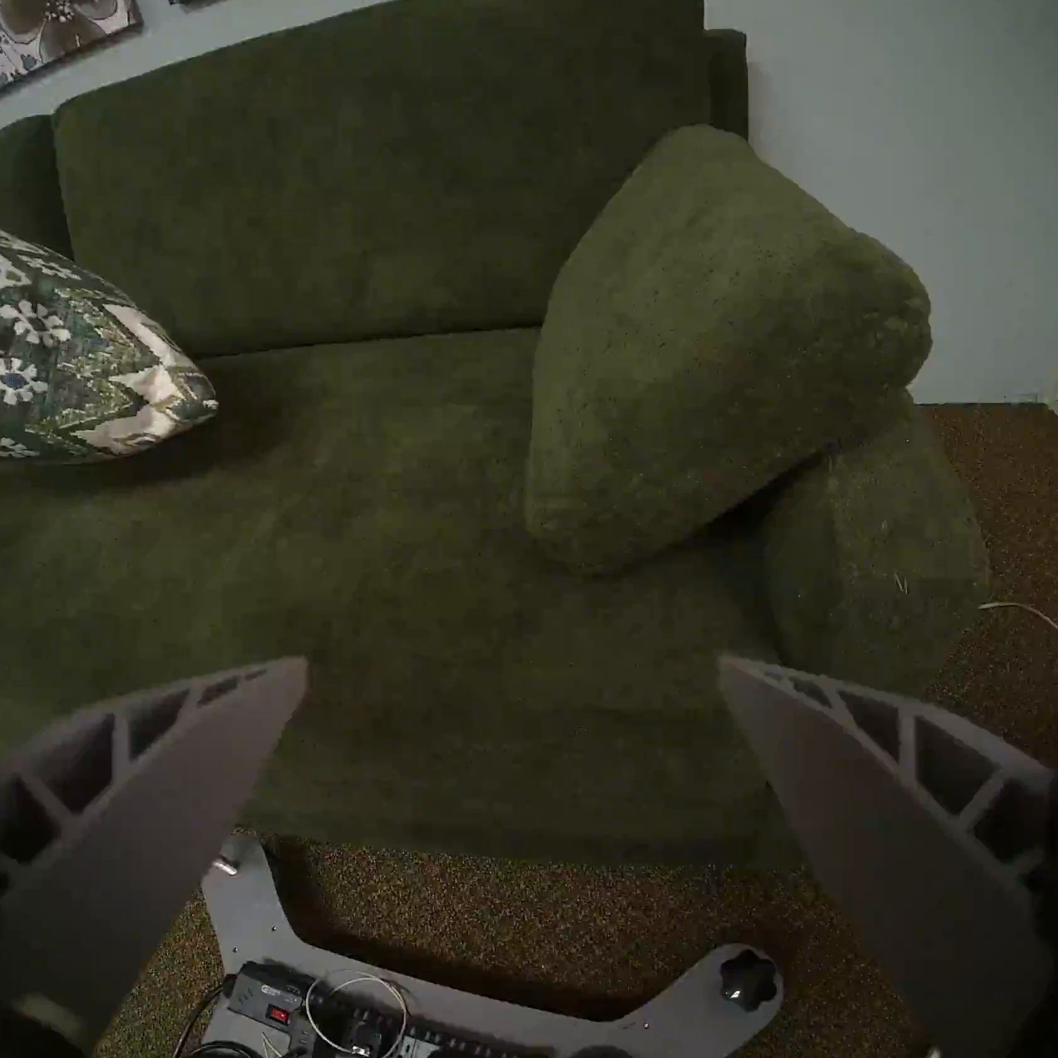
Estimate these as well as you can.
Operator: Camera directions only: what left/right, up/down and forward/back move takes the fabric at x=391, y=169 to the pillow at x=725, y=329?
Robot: right 278 mm / down 337 mm / back 426 mm
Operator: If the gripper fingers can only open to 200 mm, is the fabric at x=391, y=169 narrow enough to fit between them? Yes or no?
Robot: no
